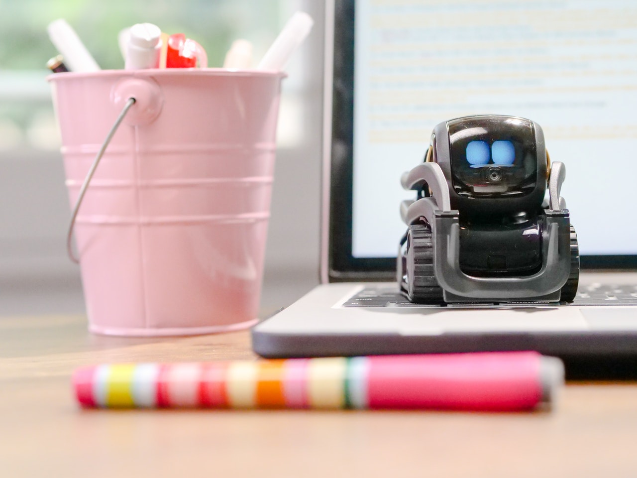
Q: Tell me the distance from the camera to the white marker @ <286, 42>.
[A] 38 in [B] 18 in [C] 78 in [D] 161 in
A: [B] 18 in
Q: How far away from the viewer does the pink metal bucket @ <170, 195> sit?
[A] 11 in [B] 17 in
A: [B] 17 in
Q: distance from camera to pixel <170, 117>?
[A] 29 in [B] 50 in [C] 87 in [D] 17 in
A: [D] 17 in
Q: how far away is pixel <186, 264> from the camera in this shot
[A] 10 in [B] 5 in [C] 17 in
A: [C] 17 in
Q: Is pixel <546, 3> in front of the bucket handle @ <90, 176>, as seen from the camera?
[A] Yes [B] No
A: [B] No
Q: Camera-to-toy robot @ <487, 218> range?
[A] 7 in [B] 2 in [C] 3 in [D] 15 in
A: [D] 15 in
